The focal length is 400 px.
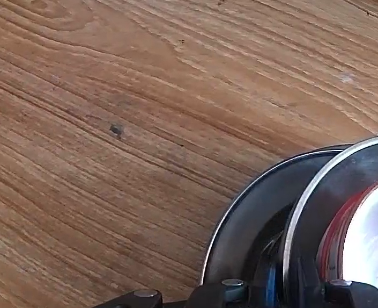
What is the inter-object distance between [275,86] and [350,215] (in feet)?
0.443

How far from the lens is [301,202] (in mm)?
145

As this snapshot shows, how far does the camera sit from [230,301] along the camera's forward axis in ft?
0.340

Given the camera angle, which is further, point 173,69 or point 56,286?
point 173,69

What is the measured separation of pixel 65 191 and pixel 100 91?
0.067 metres

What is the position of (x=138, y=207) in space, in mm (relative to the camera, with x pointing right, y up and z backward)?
(-28, -29, -217)

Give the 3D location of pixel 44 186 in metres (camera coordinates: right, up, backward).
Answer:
(-0.084, -0.017, -0.220)

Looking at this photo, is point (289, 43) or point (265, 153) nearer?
point (265, 153)

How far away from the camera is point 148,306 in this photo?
0.091 meters

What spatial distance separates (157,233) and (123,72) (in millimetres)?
107

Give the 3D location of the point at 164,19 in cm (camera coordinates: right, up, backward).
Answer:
(-2.1, 9.6, -27.9)

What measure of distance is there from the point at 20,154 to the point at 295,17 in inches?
8.56

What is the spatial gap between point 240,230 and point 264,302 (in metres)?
0.066

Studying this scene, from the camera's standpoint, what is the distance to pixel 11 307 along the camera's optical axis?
19.0 cm

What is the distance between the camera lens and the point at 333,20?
0.289 metres

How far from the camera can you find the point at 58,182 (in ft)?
0.728

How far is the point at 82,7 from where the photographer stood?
11.11 inches

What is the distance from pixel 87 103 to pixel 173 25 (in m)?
0.084

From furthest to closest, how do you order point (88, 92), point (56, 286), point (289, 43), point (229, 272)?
point (289, 43) → point (88, 92) → point (56, 286) → point (229, 272)

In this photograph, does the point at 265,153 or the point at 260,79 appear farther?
the point at 260,79

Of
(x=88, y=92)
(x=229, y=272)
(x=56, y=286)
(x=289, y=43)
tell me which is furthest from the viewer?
(x=289, y=43)

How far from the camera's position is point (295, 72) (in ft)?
0.862

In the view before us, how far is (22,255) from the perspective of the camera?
0.203m
